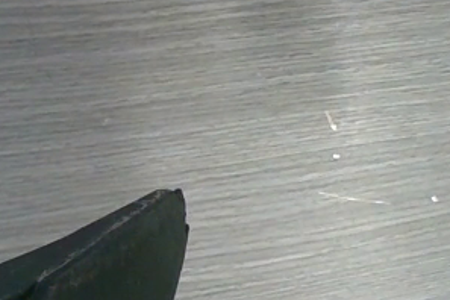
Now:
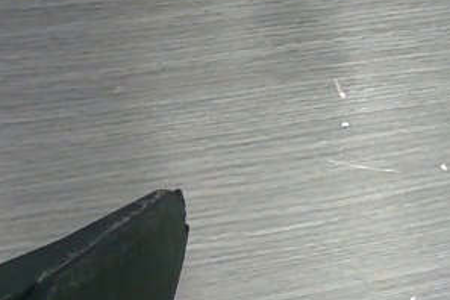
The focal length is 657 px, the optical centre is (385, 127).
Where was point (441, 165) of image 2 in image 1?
[432, 197]
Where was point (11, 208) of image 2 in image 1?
out of view
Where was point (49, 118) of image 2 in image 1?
[35, 151]
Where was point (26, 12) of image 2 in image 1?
[13, 44]
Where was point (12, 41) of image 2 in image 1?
out of view
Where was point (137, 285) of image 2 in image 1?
on the gripper
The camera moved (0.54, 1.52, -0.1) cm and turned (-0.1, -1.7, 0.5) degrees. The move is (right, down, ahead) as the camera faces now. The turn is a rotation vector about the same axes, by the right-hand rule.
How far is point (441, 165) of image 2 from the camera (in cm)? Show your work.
In image 1: (432, 197)
Lens distortion: small
With the camera's turn undone = (432, 197) rotated by (0.1, 1.7, -0.5) degrees = (452, 196)
Parallax in y = 196 - 165 = 31 px
Pixels from centre = 196 - 127 = 69 px
Depth = (focal length · move down - pixels from centre · move ahead) / parallax = (657 · 1.52 - 69 · (-0.1)) / 31 = (998.64 - (-6.9)) / 31 = 1005.54 / 31 = 32.4 cm
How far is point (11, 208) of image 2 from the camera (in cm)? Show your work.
In image 1: out of view, so can't triangulate
Depth ≈ 29.7 cm
